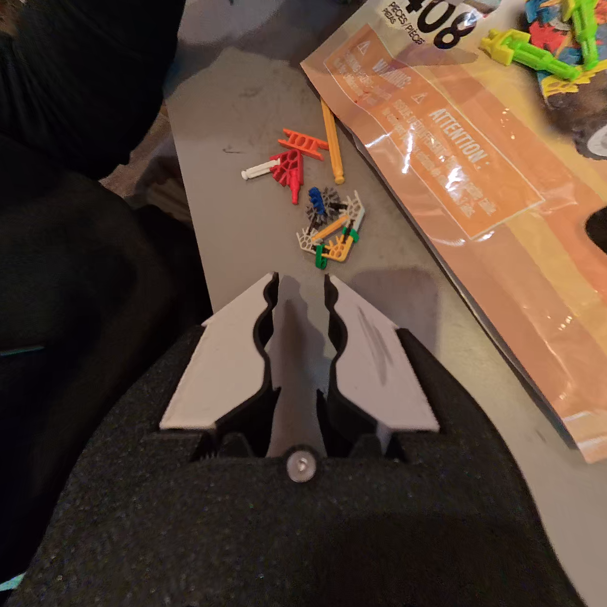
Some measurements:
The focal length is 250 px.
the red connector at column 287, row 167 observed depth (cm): 17.7
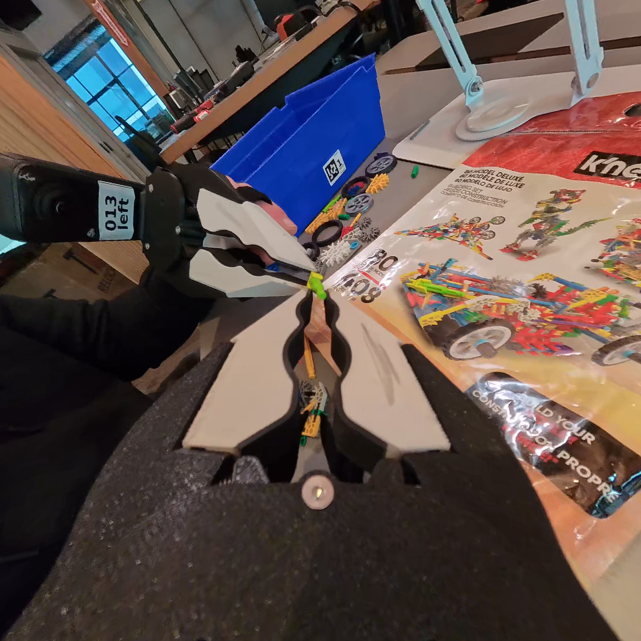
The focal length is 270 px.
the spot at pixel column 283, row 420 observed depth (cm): 6.9
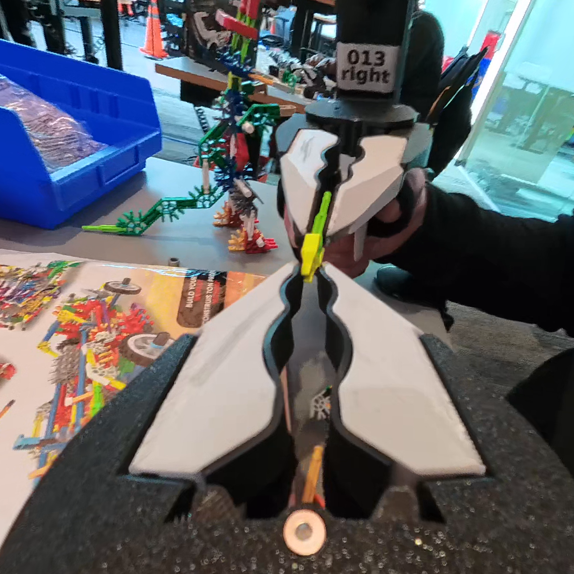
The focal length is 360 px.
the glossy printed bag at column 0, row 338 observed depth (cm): 23.4
